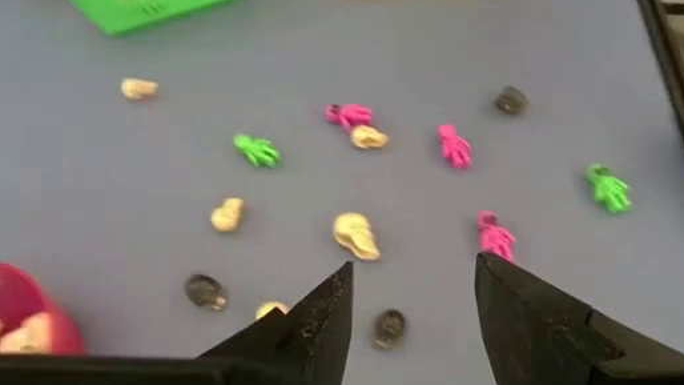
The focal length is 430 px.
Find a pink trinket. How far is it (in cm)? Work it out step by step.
Position in the image: (498, 240)
Edge pixels: (479, 236), (513, 236)
Apparent span = 513 - 479 = 34 px
Physical span ~ 2.0 cm
Depth = focal length * physical span / apparent span = 430 * 2.0 / 34 = 25.3 cm
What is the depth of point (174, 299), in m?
0.264
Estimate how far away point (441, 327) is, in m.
0.250
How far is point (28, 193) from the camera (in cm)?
30.7
